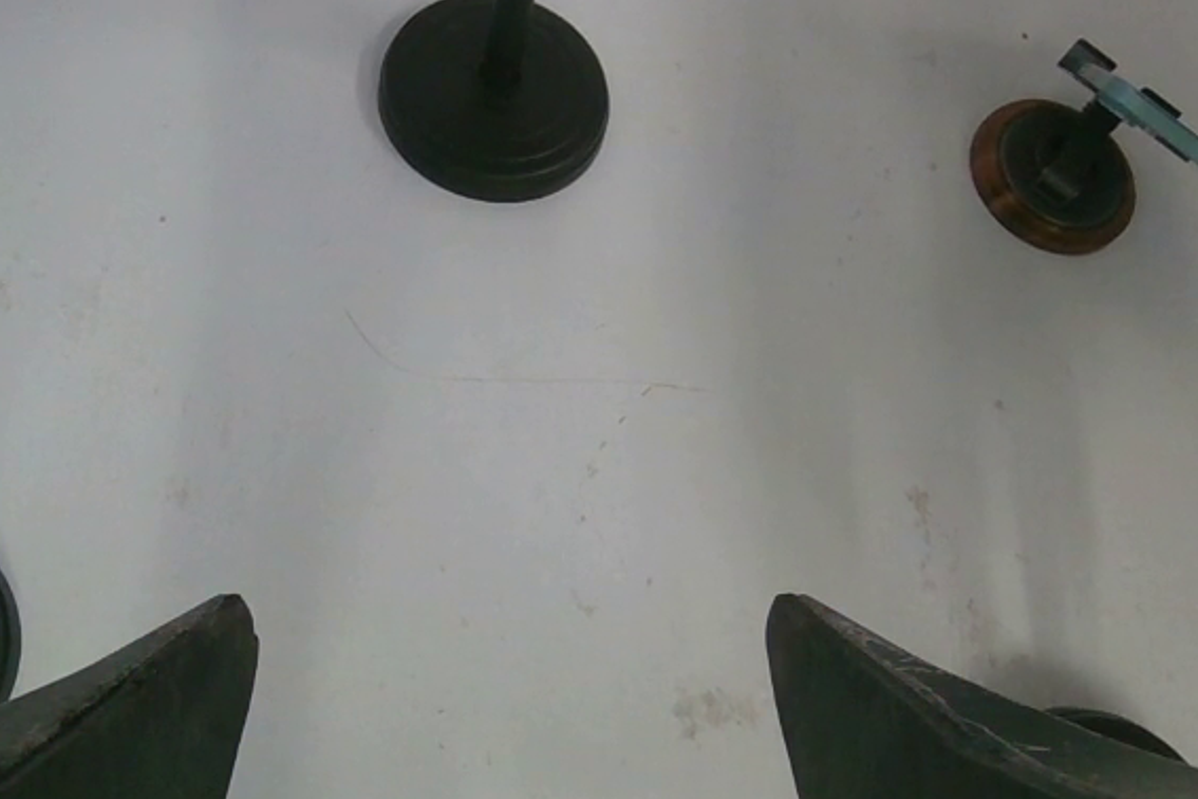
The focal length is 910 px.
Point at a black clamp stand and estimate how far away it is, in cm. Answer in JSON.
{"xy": [493, 87], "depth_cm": 43.2}
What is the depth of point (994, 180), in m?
0.474
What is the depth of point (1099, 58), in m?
0.479
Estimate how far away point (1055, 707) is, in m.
0.405
